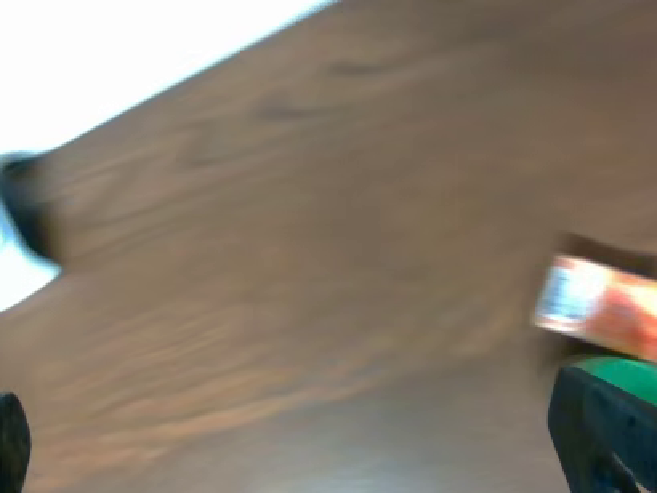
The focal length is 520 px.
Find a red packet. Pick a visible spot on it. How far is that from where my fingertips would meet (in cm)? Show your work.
Where the fingertips would meet: at (273, 425), depth ~ 9.5 cm
Red packet: at (611, 308), depth ~ 35.4 cm
Forward = object depth - fingertip depth = 35.4 - 9.5 = 25.9 cm
Right of the fingertips ~ 23.2 cm
Down from the fingertips ~ 1.6 cm
Straight-line distance = sqrt(forward**2 + right**2 + down**2) = sqrt(25.9**2 + 23.2**2 + 1.6**2) = 34.8 cm
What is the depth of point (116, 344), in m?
0.52
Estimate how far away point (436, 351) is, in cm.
40.8
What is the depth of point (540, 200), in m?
0.40
